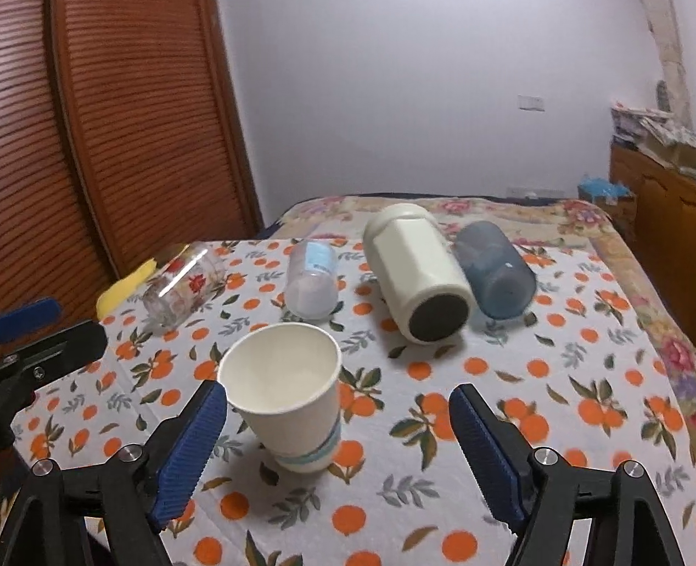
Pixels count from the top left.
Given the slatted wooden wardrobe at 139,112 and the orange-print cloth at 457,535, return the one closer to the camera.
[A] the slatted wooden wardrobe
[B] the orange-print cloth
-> B
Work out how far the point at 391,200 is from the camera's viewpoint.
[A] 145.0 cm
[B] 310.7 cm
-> A
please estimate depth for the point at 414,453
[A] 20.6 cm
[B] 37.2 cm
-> A
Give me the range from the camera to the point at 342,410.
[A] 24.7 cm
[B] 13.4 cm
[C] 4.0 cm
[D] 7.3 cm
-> A
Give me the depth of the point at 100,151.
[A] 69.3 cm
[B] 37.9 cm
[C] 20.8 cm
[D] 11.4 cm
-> A
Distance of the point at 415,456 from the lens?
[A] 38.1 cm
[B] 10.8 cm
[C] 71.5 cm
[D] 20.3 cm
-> D
